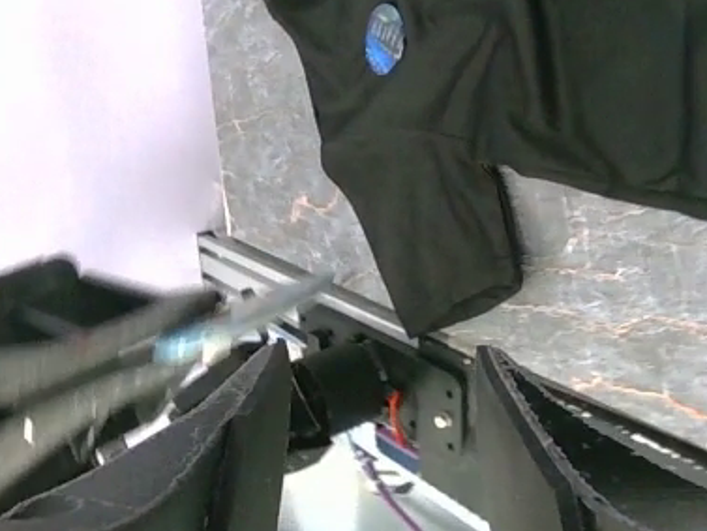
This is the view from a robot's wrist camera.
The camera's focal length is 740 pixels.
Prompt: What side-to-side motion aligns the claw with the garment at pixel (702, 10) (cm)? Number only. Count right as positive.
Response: 13.2

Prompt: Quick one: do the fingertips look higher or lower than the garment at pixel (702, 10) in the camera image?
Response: lower

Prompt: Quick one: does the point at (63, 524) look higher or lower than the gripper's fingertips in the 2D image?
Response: lower

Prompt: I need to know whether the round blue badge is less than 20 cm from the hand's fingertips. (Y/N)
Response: N

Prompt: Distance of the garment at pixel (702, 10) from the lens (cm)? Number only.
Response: 30.2

